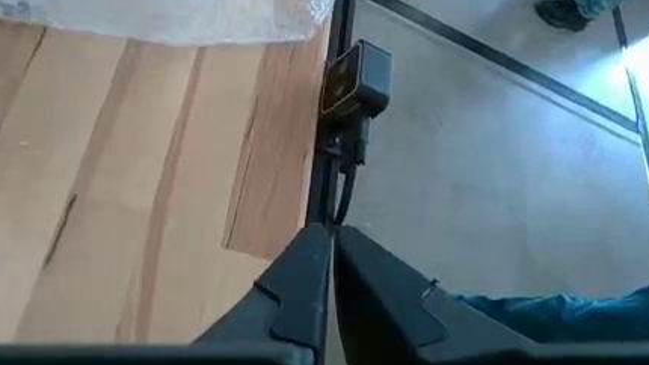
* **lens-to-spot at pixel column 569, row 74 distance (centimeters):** 208
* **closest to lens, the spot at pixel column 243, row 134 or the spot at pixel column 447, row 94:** spot at pixel column 243, row 134
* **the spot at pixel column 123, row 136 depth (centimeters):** 28
